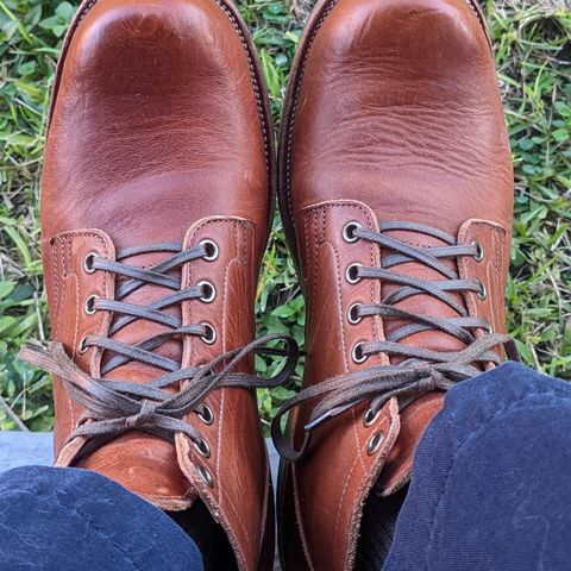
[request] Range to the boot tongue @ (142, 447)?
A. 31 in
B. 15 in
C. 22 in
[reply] C.
